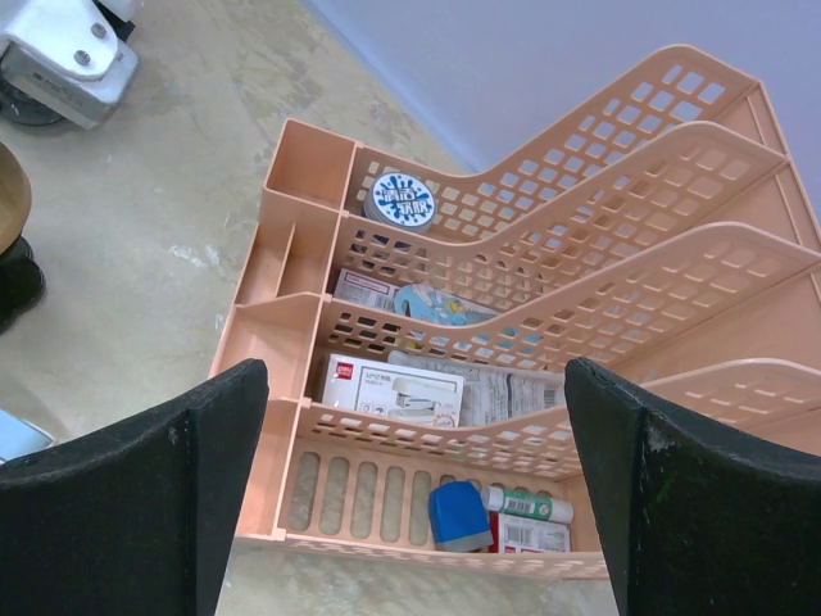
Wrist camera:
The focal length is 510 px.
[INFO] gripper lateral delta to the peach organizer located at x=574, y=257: Right: 134 mm
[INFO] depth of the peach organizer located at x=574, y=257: 431 mm
